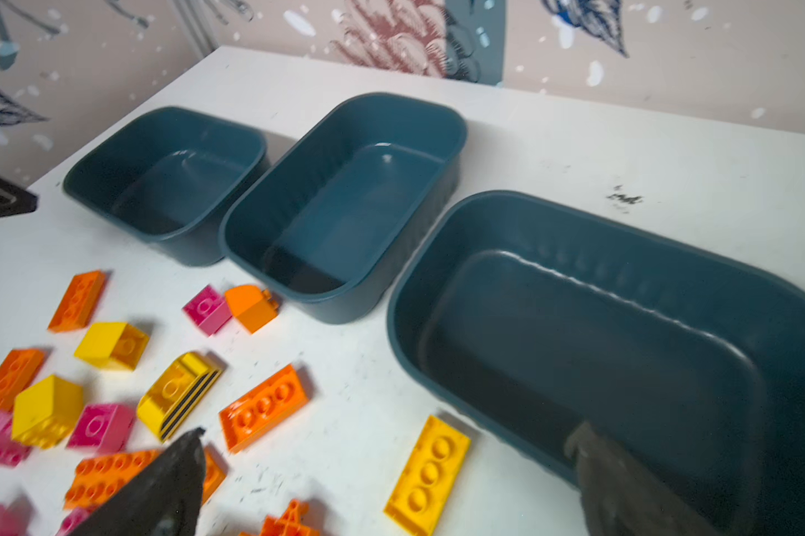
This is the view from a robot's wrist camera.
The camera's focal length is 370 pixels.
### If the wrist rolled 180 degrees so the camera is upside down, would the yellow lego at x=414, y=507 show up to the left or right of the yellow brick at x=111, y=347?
left

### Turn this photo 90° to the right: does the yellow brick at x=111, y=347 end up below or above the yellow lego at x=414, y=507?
above

